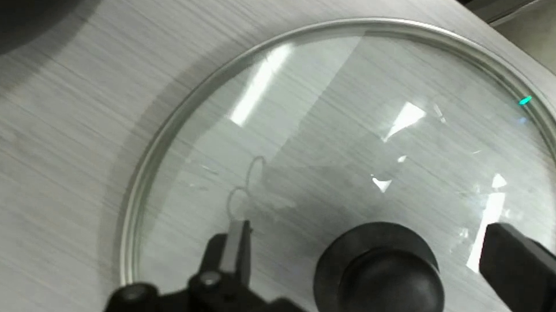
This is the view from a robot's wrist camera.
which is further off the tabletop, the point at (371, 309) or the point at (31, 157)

the point at (371, 309)

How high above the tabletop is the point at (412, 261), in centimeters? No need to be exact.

5 centimeters

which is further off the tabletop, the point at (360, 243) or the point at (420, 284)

the point at (420, 284)

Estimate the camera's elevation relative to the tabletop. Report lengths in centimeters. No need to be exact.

23 centimeters

